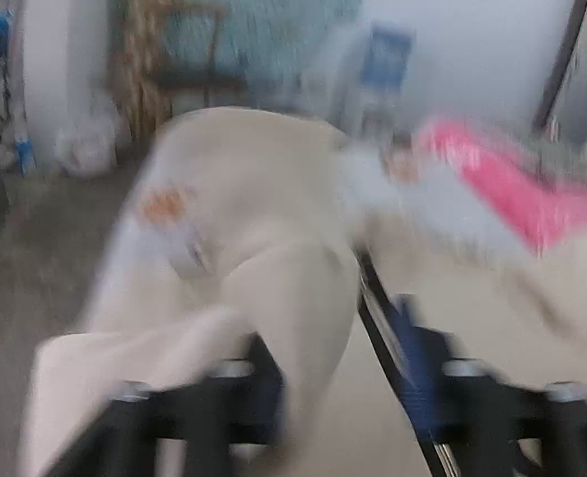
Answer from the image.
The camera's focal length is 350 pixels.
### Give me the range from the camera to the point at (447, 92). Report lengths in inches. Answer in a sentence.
The depth of the point at (447, 92) is 77.1 inches.

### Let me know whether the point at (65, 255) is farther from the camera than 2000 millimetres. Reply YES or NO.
NO

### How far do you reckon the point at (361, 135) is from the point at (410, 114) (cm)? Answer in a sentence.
distance from the point at (361, 135) to the point at (410, 114) is roughly 45.3 centimetres

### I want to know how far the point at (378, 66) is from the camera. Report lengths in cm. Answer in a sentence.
Relative to the camera, the point at (378, 66) sits at a depth of 169.2 centimetres.

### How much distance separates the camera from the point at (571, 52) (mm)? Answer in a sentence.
The point at (571, 52) lies at roughly 1590 millimetres from the camera.

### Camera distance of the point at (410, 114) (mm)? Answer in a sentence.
The distance from the camera to the point at (410, 114) is 2052 millimetres.

